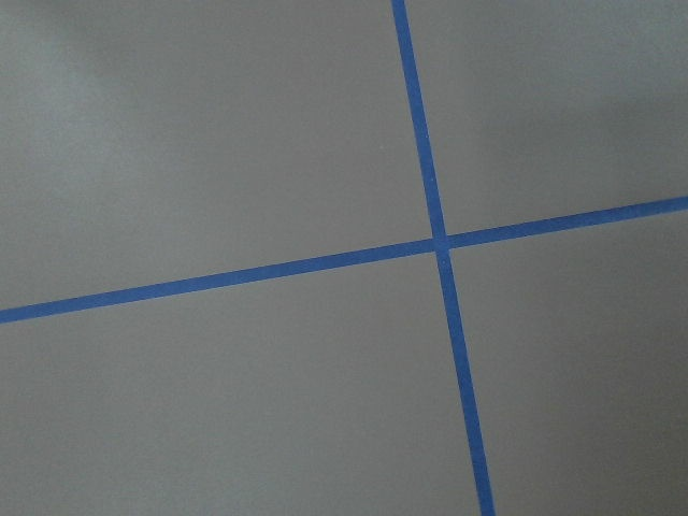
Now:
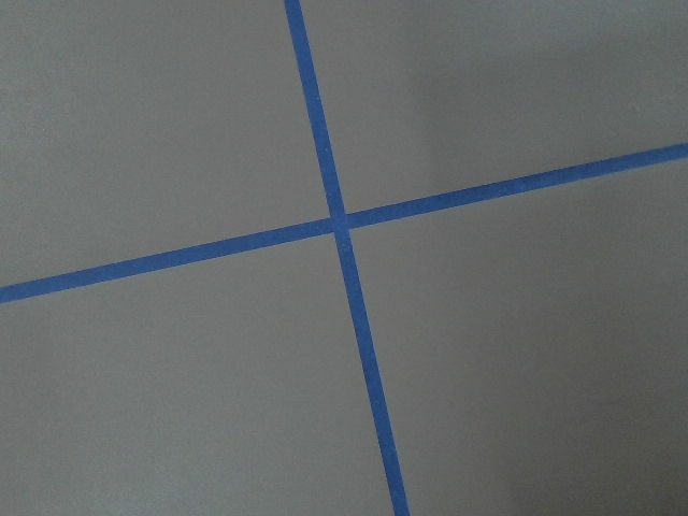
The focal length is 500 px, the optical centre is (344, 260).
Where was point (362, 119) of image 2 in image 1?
[464, 154]
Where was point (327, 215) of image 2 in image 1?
[430, 236]
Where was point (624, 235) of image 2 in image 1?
out of view
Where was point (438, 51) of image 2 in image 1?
[533, 98]
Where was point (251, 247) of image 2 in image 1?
[362, 261]
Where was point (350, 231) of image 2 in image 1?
[451, 251]
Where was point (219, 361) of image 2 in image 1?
[329, 360]
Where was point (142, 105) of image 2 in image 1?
[277, 138]
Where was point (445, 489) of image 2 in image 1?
[530, 495]
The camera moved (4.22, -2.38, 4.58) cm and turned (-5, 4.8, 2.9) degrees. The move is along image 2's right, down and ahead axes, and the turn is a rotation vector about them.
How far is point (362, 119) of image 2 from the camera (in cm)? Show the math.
Same point in image 1: (464, 154)
Lens distortion: small
Corrected for the turn = (464, 154) rotated by (5, -4.8, -2.9) degrees = (416, 105)
Shift in x = 416 - 362 = 54 px
Pixels from centre = 416 - 344 = 72 px
Depth = (focal length · move right - pixels from centre · move ahead) / shift = (500 · 4.22 - 72 · 4.58) / 54 = (2110 - 329.76) / 54 = 1780.24 / 54 = 33.0 cm
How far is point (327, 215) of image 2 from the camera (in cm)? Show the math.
Same point in image 1: (430, 236)
Lens distortion: small
Corrected for the turn = (430, 236) rotated by (5, -4.8, -2.9) degrees = (385, 189)
Shift in x = 385 - 327 = 58 px
Pixels from centre = 385 - 344 = 41 px
Depth = (focal length · move right - pixels from centre · move ahead) / shift = (500 · 4.22 - 41 · 4.58) / 58 = (2110 - 187.78) / 58 = 1922.22 / 58 = 33.1 cm
